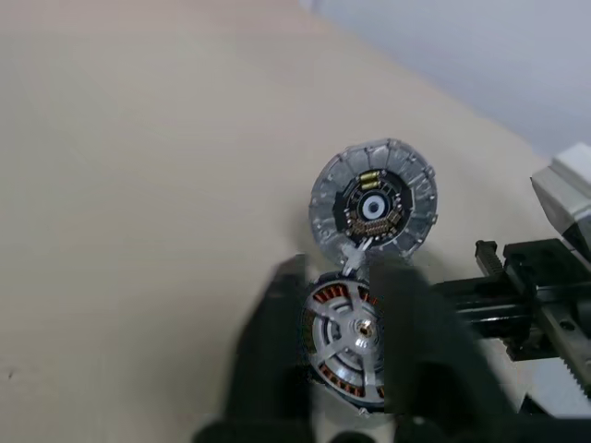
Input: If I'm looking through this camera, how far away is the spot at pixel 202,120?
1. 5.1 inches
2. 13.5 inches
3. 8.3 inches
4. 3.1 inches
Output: 2
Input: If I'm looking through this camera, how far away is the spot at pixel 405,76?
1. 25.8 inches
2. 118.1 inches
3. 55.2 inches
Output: 1
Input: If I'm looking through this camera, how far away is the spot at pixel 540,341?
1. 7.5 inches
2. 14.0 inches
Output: 1
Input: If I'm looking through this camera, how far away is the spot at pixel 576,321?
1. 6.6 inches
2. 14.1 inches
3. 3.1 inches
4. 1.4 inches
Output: 1
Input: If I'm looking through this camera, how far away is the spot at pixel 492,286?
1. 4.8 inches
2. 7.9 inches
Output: 2
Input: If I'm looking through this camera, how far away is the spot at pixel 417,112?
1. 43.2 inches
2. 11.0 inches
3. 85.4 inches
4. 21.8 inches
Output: 4
